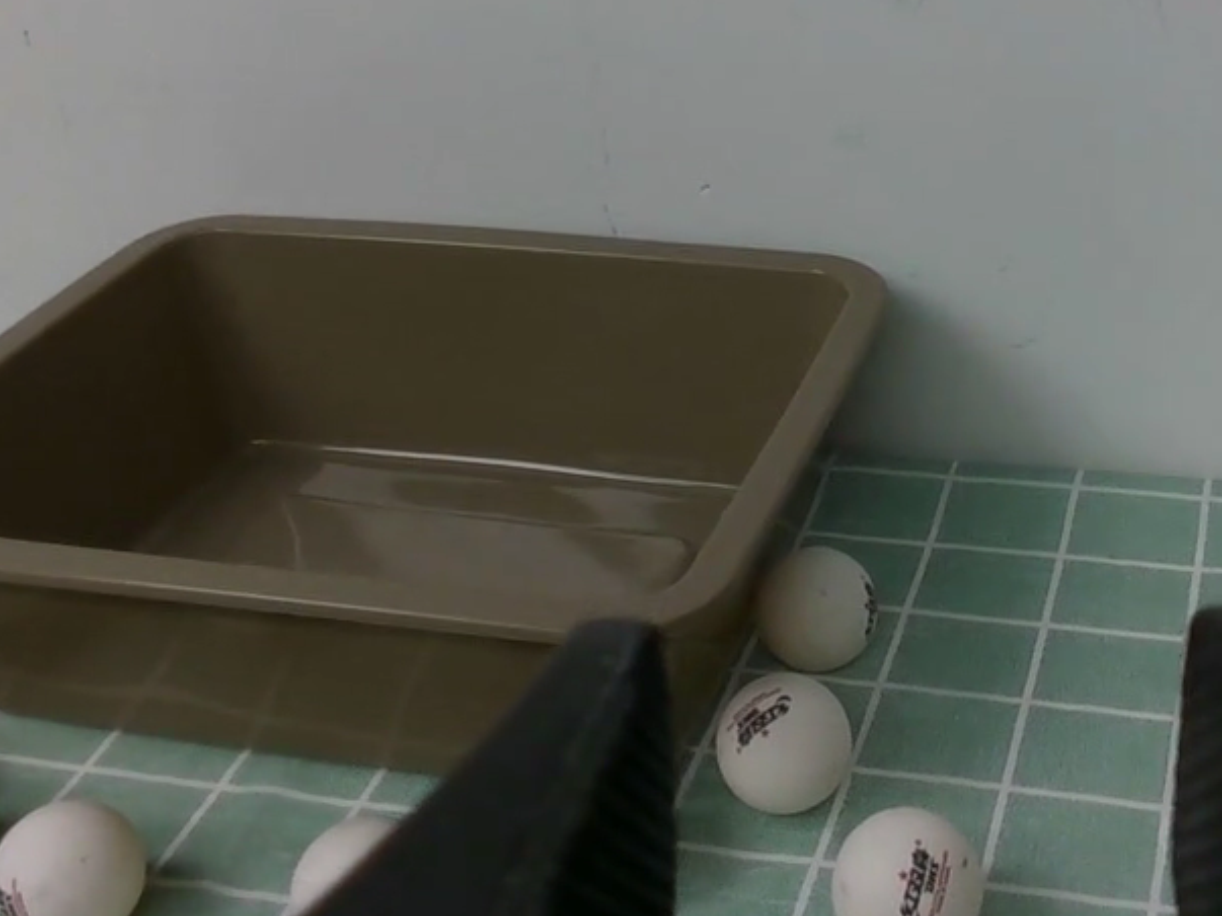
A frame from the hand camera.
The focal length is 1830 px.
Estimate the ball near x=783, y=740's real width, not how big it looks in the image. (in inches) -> I'd put it at 1.6 in.
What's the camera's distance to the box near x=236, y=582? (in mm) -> The camera is 526 mm from the box near x=236, y=582.
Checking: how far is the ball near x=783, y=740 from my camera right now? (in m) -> Approximately 0.533 m.
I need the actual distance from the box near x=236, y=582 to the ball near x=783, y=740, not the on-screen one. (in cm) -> Just about 16.3 cm.
